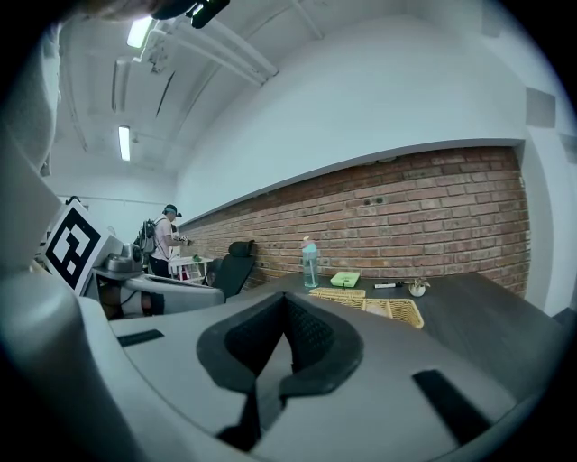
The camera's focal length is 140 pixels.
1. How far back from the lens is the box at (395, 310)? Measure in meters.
0.266
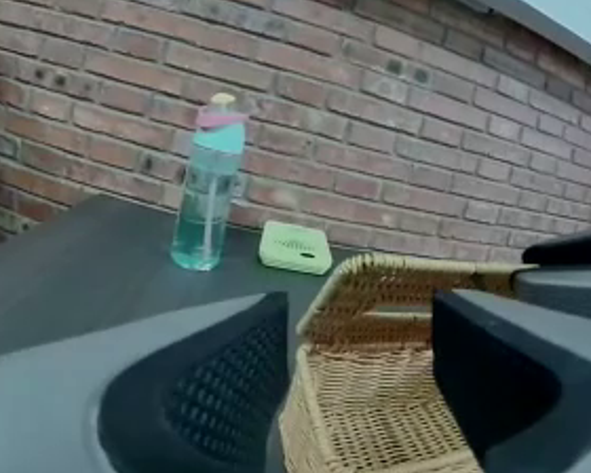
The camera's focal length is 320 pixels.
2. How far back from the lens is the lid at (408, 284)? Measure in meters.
0.213
